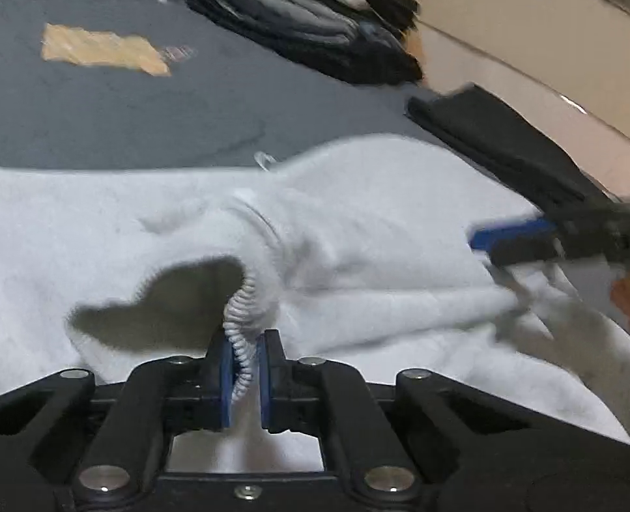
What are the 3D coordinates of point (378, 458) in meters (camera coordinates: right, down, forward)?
(0.010, 0.030, 0.069)

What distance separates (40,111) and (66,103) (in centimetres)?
4.0

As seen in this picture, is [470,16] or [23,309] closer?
[23,309]

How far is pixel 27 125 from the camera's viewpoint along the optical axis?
1.316 ft

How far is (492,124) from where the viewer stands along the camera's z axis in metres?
0.801

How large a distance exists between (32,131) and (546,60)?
1636 mm

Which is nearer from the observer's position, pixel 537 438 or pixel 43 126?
pixel 537 438

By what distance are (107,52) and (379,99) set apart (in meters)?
0.462

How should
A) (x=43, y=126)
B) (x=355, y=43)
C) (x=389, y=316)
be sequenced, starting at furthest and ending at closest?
(x=355, y=43) → (x=43, y=126) → (x=389, y=316)

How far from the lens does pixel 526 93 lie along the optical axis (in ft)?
5.107

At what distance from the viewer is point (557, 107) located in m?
1.513

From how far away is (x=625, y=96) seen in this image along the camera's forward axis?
1360 millimetres

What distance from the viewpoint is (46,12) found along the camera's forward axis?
713 millimetres

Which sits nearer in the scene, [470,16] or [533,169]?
[533,169]

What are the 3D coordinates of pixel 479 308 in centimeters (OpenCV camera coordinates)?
(9.2, 3.0, 26.0)

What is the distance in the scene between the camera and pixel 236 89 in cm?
64.8

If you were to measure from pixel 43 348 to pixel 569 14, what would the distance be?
178.8 cm

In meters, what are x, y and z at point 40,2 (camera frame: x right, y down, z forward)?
(-0.530, -0.500, 0.753)

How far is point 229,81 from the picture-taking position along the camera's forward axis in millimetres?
665

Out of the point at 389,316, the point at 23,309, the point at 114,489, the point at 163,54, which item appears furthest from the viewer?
the point at 163,54

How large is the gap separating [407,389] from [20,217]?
0.198 metres

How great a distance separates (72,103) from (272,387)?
483mm

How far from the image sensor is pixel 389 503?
60 mm
